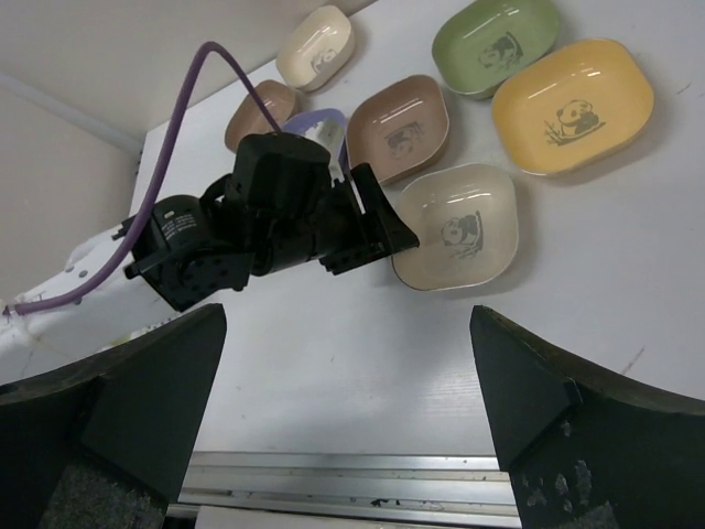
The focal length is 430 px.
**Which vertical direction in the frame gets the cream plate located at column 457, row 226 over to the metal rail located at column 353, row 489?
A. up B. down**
B

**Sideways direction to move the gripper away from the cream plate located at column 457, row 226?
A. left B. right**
A

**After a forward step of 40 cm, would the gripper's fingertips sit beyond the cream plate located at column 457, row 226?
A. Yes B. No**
A

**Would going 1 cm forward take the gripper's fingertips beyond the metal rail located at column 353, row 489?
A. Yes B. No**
B

